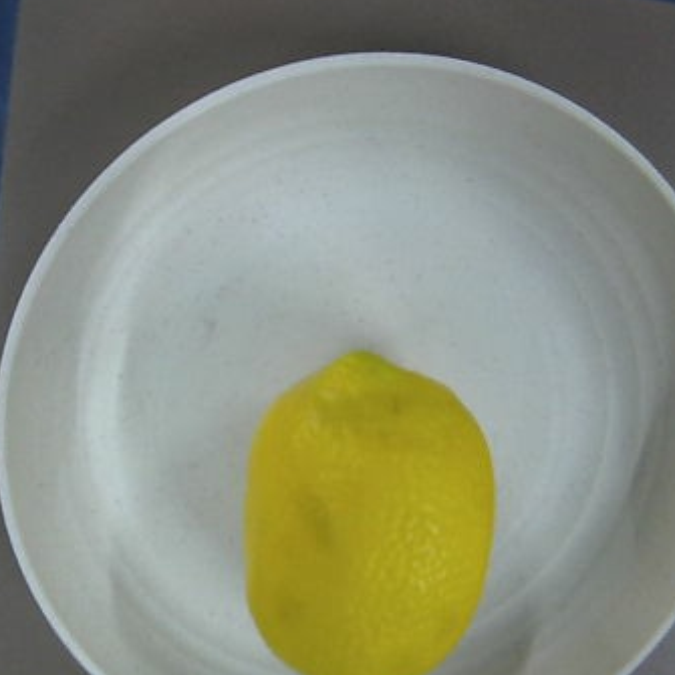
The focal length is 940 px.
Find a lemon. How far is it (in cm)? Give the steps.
Position in the image: (369, 470)
Opposite edges: (246, 516), (490, 534)
Size in pixels = √((490 - 246)² + (534 - 516)²) = 245 px
Actual size ≈ 5.8 cm
Depth = focal length · actual size / size in pixels = 940 · 5.8 / 245 = 22.3 cm
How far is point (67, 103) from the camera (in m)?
0.250
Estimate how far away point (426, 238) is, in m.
0.257
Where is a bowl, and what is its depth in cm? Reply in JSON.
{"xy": [424, 210], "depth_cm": 25.5}
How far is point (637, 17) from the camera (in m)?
0.250
